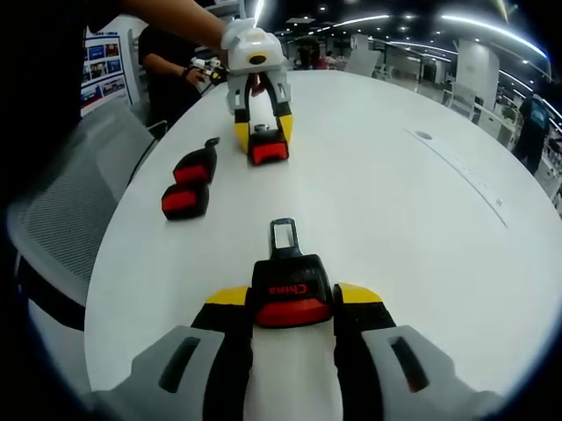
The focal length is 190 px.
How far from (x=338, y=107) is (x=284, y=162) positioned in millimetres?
314

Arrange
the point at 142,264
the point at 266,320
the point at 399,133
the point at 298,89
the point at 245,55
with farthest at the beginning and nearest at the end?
the point at 298,89
the point at 399,133
the point at 245,55
the point at 142,264
the point at 266,320

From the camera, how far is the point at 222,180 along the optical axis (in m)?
0.228

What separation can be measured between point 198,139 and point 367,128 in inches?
13.83

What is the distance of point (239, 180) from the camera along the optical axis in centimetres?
22.5

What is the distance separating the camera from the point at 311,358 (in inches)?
3.45

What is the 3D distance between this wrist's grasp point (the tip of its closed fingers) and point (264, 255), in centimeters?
3.8

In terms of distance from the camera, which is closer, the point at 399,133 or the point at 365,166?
the point at 365,166

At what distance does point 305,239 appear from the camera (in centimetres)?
15.6

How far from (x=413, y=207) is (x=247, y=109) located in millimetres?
258

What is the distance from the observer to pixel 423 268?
11.9cm

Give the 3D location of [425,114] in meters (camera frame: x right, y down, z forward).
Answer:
(0.479, -0.319, 0.441)

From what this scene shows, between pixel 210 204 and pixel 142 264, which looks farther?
pixel 210 204

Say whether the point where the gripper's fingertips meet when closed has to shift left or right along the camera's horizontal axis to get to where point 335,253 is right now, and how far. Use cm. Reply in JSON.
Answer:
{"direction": "right", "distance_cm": 3.6}

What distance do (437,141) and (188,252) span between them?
1.607 ft

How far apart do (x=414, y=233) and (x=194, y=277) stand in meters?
0.202

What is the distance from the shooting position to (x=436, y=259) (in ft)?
0.400

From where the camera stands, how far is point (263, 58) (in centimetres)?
18.0

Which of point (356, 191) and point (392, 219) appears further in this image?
point (356, 191)

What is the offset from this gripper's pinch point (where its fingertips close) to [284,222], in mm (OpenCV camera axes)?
(-5, -48, 41)

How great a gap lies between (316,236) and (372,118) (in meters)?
0.362

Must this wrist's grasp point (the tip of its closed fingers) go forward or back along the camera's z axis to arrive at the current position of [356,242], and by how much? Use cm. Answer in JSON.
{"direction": "forward", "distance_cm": 2.2}

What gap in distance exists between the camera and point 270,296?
0.098 m

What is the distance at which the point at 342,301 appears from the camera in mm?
84

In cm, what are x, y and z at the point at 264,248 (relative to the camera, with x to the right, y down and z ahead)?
(-1.8, 3.5, 15.2)

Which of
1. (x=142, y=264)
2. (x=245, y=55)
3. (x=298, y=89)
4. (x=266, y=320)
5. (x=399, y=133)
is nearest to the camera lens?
(x=266, y=320)

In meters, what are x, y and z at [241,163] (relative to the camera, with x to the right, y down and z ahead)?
(-0.063, -0.062, 0.253)
